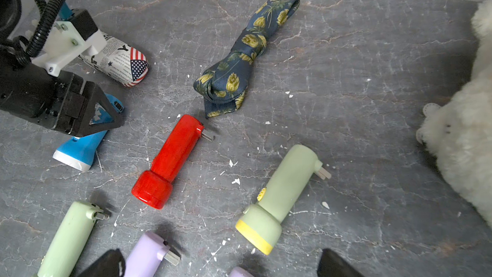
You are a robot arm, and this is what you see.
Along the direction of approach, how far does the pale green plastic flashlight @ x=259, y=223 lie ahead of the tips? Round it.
~9 centimeters
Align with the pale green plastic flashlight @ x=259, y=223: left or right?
Right
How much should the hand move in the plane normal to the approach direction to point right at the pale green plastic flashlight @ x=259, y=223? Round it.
4 centimeters right; 8 centimeters down
